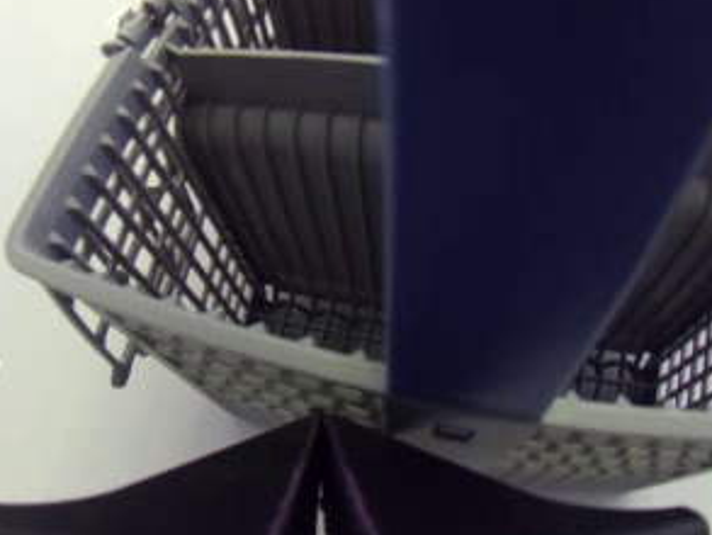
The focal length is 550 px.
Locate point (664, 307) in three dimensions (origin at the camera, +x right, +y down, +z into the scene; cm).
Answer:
(8.6, 1.1, 13.6)

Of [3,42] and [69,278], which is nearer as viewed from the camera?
[69,278]

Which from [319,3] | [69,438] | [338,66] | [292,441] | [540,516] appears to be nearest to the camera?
[540,516]

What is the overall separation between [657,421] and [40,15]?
0.432 metres

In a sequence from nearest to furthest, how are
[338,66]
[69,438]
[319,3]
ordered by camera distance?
[338,66]
[319,3]
[69,438]

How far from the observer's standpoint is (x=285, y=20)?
152 millimetres

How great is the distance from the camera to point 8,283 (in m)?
0.217

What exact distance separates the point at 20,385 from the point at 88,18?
253mm

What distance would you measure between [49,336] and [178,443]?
7.7 centimetres

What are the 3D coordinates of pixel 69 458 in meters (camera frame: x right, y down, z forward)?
(-0.107, 0.071, 0.177)

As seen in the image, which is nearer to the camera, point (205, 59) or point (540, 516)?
point (540, 516)

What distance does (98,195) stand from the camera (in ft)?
0.336

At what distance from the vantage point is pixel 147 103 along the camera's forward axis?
10.8 centimetres

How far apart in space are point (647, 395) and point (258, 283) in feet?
0.441

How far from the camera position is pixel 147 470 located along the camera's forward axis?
6.86 inches

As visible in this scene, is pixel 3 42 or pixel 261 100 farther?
pixel 3 42

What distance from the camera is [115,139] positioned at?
0.104 meters

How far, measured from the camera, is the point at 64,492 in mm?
171

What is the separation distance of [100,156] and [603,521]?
10.5 cm

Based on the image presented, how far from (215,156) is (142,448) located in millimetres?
113

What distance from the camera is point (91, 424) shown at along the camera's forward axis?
0.601 feet

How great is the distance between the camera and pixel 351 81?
10.8cm

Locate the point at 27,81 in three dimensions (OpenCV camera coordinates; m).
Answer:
(-0.205, -0.119, 0.289)
